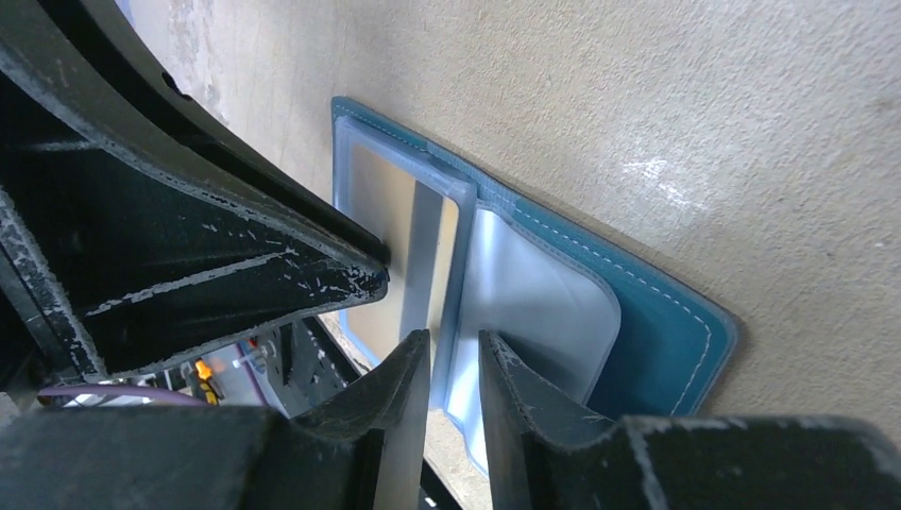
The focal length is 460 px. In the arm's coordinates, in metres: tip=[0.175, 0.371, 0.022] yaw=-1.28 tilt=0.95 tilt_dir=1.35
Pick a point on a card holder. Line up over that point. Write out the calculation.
Card holder: pixel (624, 337)
Spot straight below the gripper: (469, 335)
Gap right in the picture ≈ 0.052 m
Gap up in the picture ≈ 0.024 m
Picture right, in the arm's axes = (cos(yaw), sin(yaw)) = (cos(-1.28), sin(-1.28)) = (0.287, -0.958)
Picture up, in the arm's axes = (-sin(yaw), cos(yaw)) = (0.958, 0.287)
Move = gap right * picture right + gap up * picture up = 0.052 * (0.287, -0.958) + 0.024 * (0.958, 0.287) = (0.038, -0.043) m
Target = tip + move = (0.175, 0.371) + (0.038, -0.043) = (0.213, 0.328) m
Length of the move = sqrt(0.038^2 + (-0.043)^2) = 0.057 m
Lined up before the move (within 0.02 m)? 0.057 >= 0.02, so no
